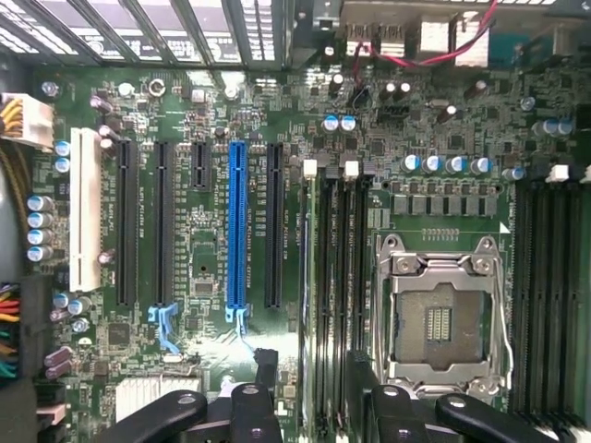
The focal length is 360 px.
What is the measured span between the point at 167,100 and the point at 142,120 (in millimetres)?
18

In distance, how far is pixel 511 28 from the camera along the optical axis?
0.622ft

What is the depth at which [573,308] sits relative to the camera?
21.2 cm

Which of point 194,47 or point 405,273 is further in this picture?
point 405,273

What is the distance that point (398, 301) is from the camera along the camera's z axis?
0.682 ft

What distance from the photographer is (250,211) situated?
0.681 ft

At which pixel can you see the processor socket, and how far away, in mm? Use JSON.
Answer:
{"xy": [441, 317], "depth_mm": 210}

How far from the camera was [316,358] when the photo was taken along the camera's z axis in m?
0.209

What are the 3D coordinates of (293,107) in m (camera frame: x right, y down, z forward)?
(-0.001, -0.067, 0.207)

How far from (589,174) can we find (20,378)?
1.042ft

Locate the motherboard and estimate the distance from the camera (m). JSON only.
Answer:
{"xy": [369, 128], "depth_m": 0.209}

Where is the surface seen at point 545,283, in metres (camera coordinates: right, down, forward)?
(0.148, 0.034, 0.213)

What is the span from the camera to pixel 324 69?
0.680 ft

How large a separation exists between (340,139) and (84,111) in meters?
0.145

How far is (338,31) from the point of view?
0.193m

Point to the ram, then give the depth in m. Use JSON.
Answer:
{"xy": [312, 276], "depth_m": 0.204}

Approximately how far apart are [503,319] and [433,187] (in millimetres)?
86

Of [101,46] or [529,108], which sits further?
[529,108]

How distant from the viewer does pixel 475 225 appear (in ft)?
0.695

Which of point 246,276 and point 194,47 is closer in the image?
point 194,47
